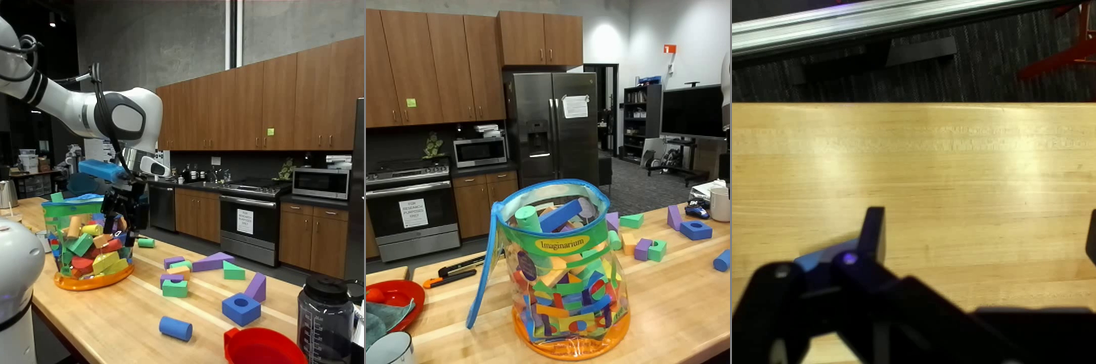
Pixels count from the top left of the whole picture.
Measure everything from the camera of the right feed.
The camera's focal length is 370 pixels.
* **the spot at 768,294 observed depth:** 0.097 metres.
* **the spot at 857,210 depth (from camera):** 0.407 metres.
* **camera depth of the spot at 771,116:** 0.390 metres.
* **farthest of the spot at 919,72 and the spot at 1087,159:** The spot at 919,72.
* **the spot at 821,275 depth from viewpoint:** 0.114 metres.
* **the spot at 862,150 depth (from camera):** 0.403 metres.
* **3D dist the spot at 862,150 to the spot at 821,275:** 0.296 metres.
